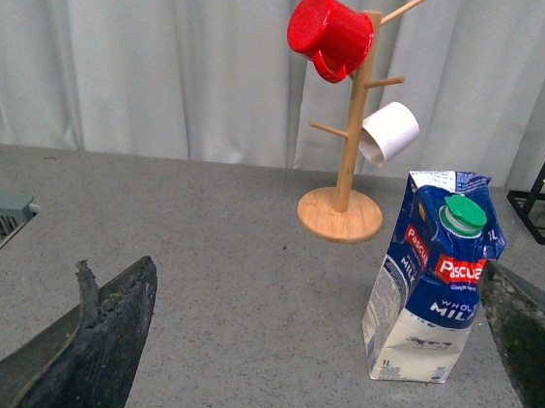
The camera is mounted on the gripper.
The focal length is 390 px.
**From where this photo was taken, how far away is point (229, 3)?**
Depth: 57.5 centimetres.

**What's farther from the viewpoint: the red mug at (329, 36) or point (211, 105)?**
Point (211, 105) is further away.

**Guess how far point (456, 82) is from the lens.**
Somewhere near 60.6 centimetres.

**between point (247, 220) and point (124, 115) which is further from camera**
Point (124, 115) is further.

**Where along the depth axis is point (106, 332), counting from the camera?**
About 7.5 centimetres from the camera.

**Distance of point (245, 86) from the lens?**
64.0 centimetres, roughly.

